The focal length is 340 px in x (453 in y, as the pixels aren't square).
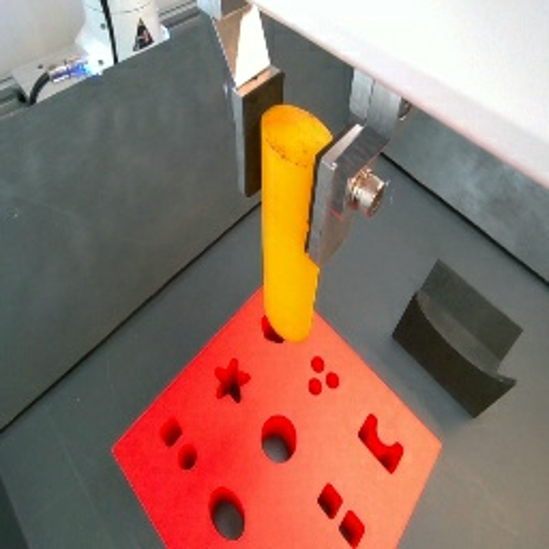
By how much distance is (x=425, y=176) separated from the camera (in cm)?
57.7

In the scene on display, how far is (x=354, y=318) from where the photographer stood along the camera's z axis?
45.4cm

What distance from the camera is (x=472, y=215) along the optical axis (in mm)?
544

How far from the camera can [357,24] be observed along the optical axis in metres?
0.073

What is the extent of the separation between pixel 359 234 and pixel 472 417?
0.239 metres

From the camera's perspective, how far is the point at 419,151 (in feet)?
1.867

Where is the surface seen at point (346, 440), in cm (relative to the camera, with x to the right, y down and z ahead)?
(7.7, 12.1, 32.9)

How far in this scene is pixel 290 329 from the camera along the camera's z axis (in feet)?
0.674

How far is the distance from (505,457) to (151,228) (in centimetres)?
47.3

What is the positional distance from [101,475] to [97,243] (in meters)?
0.195

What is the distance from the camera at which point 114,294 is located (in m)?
0.414

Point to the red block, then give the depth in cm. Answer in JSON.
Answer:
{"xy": [279, 440], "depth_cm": 36.9}

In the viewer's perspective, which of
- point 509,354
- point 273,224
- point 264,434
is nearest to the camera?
point 273,224

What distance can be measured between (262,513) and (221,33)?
0.929 ft

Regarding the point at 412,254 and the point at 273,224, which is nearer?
the point at 273,224

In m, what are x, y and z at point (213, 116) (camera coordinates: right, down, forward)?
(-0.078, -0.172, 0.479)

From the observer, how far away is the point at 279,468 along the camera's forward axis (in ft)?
1.031

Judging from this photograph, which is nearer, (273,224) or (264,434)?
(273,224)
